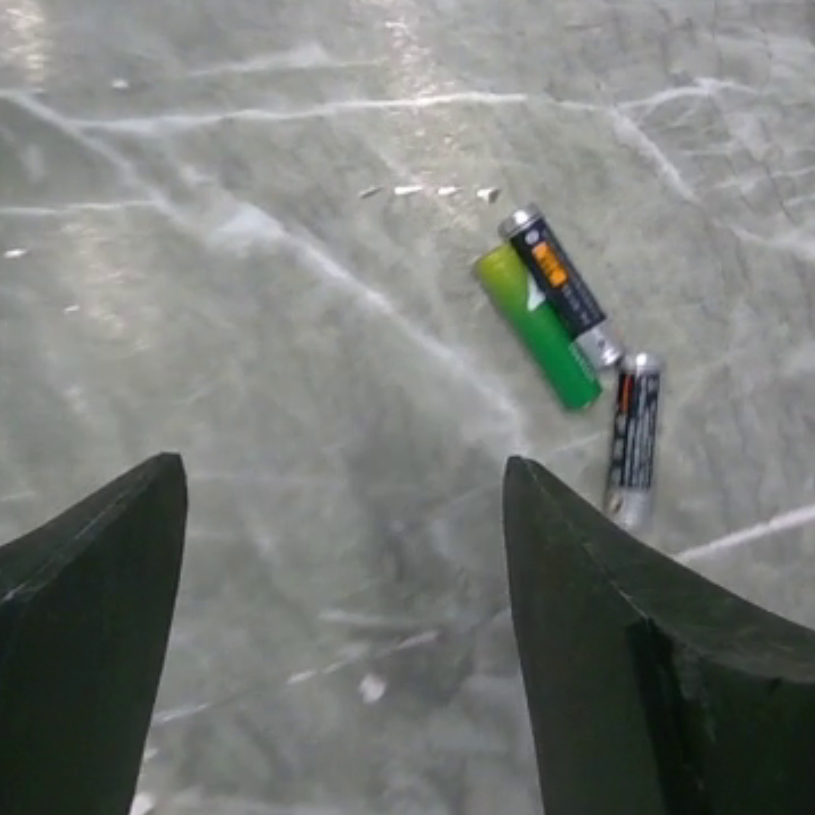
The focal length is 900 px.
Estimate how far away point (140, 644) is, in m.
0.122
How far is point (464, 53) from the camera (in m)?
0.218
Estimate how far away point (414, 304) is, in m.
0.223
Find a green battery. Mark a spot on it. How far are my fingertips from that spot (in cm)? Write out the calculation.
Where the fingertips would meet: at (339, 480), depth ≈ 14.9 cm
Green battery: at (514, 293), depth ≈ 21.4 cm
Forward = object depth - fingertip depth = 21.4 - 14.9 = 6.5 cm
Right of the fingertips ≈ 3.9 cm
Down from the fingertips ≈ -3.6 cm
Straight-line distance = sqrt(forward^2 + right^2 + down^2) = sqrt(6.5^2 + 3.9^2 + (-3.6)^2) = 8.4 cm
